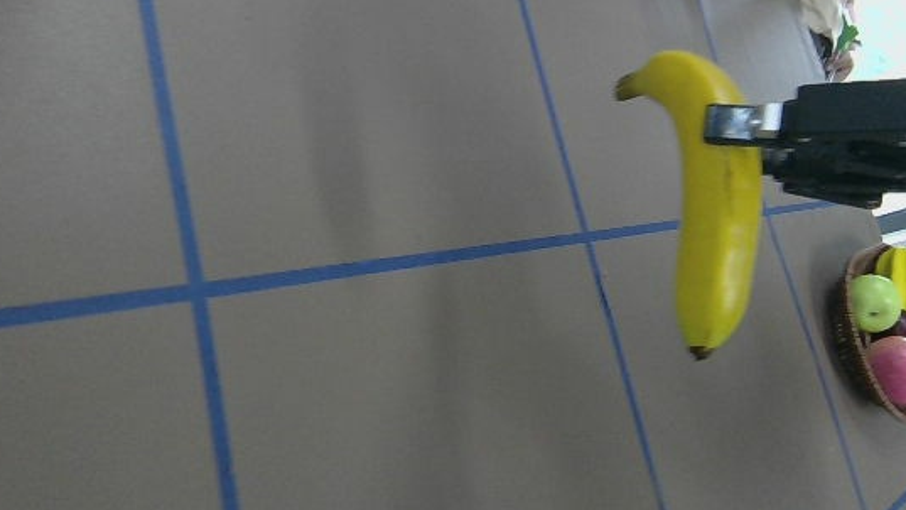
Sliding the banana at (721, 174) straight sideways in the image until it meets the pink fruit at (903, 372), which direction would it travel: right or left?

right

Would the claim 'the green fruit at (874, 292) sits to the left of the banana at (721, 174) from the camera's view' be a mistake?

yes

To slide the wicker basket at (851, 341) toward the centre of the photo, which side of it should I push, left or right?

right

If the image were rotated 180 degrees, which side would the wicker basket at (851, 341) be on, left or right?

left

